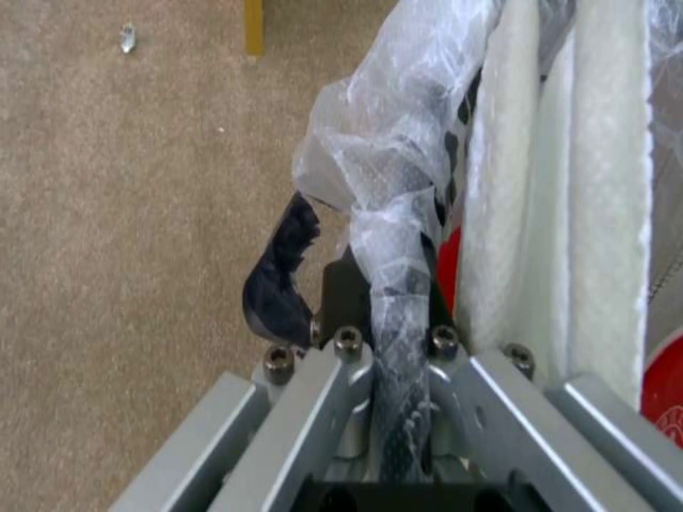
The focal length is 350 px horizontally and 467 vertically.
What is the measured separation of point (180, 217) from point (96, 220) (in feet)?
0.31

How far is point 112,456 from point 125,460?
13 millimetres

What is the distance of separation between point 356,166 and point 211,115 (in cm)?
42.2

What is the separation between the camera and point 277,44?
1.768ft

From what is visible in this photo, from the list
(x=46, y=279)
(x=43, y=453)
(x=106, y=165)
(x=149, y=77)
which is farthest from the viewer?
(x=149, y=77)

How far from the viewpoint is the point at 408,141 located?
0.12 m

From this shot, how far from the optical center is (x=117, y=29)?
1.618 ft

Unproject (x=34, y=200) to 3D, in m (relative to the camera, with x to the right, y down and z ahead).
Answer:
(-0.361, -0.052, 0.405)

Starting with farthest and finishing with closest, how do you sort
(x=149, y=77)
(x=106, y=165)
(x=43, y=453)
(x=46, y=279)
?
(x=149, y=77)
(x=106, y=165)
(x=46, y=279)
(x=43, y=453)

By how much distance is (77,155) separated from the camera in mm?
430

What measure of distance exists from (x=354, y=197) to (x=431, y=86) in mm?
39

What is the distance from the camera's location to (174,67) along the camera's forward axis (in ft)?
1.61

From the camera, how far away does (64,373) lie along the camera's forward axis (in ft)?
1.18

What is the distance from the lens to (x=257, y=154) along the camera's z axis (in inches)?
18.77

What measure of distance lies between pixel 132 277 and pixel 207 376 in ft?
0.41

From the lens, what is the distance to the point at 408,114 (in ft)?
0.40

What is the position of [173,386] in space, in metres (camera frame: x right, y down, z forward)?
(-0.182, 0.104, 0.376)

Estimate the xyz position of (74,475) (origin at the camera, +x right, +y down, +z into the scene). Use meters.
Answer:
(-0.261, 0.159, 0.338)

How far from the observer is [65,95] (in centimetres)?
45.0

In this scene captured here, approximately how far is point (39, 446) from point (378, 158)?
1.357 ft

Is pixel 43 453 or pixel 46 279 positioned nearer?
pixel 43 453

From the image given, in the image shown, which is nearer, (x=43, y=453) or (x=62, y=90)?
(x=43, y=453)

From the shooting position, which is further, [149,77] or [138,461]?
[149,77]
